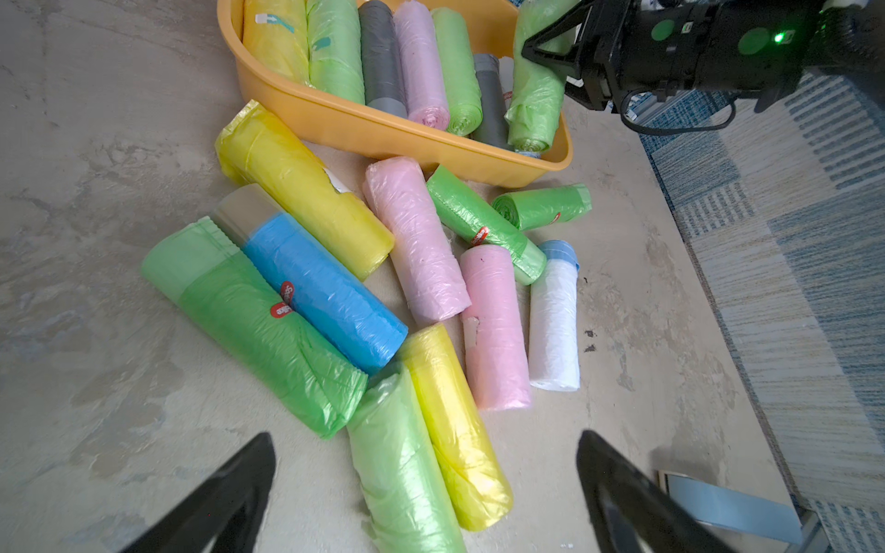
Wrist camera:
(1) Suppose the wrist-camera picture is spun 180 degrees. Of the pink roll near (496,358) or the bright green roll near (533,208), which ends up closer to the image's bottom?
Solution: the bright green roll
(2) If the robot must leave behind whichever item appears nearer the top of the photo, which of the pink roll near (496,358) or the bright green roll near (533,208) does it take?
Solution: the pink roll
